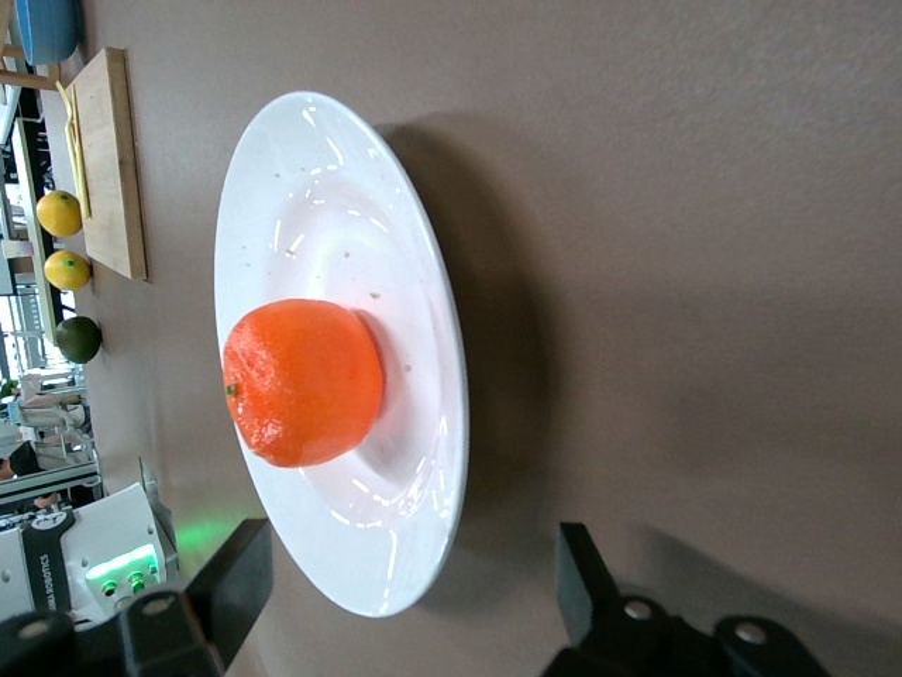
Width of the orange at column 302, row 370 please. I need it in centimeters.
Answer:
From the image, the width of the orange at column 302, row 370 is estimated at 6.6 cm.
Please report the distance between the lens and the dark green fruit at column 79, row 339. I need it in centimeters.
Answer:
The dark green fruit at column 79, row 339 sits 94.5 cm from the camera.
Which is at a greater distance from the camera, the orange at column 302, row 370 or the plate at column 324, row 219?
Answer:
Comparing the orange at column 302, row 370 with the plate at column 324, row 219, the object at greater depth is the plate.
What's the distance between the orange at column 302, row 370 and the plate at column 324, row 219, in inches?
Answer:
distance from the orange at column 302, row 370 to the plate at column 324, row 219 is roughly 3.3 in
